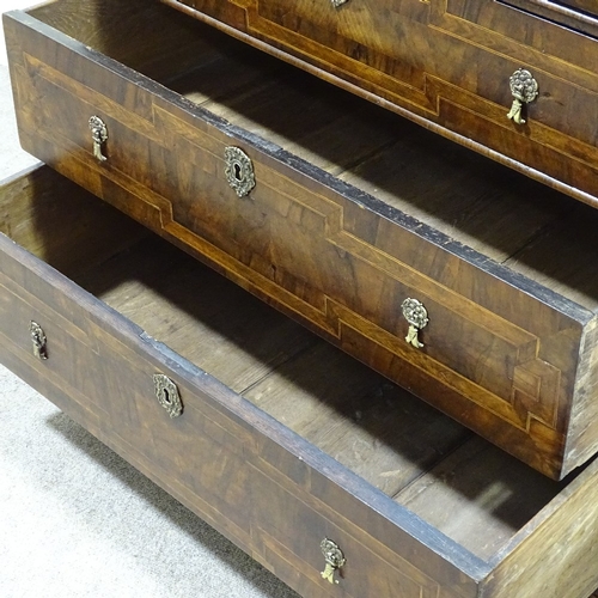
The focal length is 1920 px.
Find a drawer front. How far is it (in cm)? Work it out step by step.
Position in the image: (309, 245)
Edges: (12, 63), (567, 408)
Size in pixels = √((567 - 12)² + (408 - 63)²) = 653 px
Real size ≈ 77.9 cm
Distance from the camera = focal length · real size / size in pixels = 1920 · 77.9 / 653 = 229.0 cm
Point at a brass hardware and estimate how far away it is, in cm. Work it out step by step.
Position in the image: (522, 93)
Edges: (517, 123), (525, 69)
Size in pixels = √((525 - 517)² + (123 - 69)²) = 55 px
Real size ≈ 6.0 cm
Distance from the camera = focal length · real size / size in pixels = 1920 · 6.0 / 55 = 209.5 cm
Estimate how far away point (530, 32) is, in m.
2.074
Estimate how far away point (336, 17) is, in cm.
228.7
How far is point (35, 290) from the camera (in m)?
2.573
